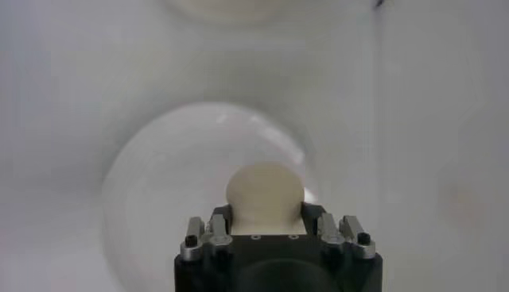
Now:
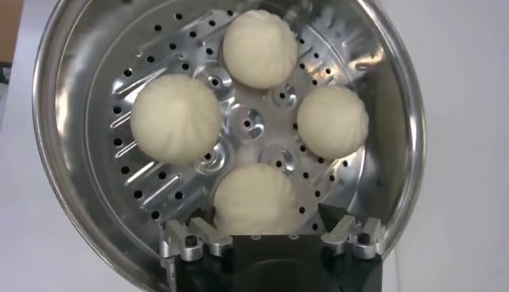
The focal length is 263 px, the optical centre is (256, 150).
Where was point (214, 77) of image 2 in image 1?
out of view
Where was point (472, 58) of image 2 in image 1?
out of view
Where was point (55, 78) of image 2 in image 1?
out of view
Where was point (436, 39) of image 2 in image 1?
out of view
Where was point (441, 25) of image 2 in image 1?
out of view
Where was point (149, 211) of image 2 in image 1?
out of view
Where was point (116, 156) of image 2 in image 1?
out of view
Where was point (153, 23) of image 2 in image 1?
out of view
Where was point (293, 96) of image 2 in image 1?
out of view
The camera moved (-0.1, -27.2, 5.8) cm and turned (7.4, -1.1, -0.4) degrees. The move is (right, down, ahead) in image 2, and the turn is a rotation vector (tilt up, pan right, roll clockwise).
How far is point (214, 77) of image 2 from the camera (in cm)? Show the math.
In image 1: out of view, so can't triangulate
Depth ≈ 25.8 cm
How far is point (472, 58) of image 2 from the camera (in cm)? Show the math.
In image 1: out of view, so can't triangulate
Depth ≈ 44.6 cm
